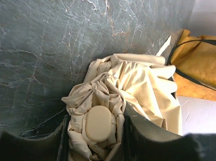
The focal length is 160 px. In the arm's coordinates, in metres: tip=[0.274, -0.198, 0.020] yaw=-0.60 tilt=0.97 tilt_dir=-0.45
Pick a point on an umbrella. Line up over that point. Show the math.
Umbrella: at (140, 81)
Where the gripper would land: (82, 94)
Error right in the picture ≈ 0.030 m
Error up in the picture ≈ 0.017 m
Picture right, in the arm's axes = (cos(yaw), sin(yaw)) = (cos(-0.60), sin(-0.60)) = (0.825, -0.565)
Picture up, in the arm's axes = (-sin(yaw), cos(yaw)) = (0.565, 0.825)
Move = error right × picture right + error up × picture up = 0.030 × (0.825, -0.565) + 0.017 × (0.565, 0.825) = (0.034, -0.003) m
Target = tip + move = (0.274, -0.198) + (0.034, -0.003) = (0.308, -0.201) m
Length of the move = √(0.034² + (-0.003)²) = 0.034 m
Lined up before the move (within 0.02 m)? 0.034 ≥ 0.02, so no
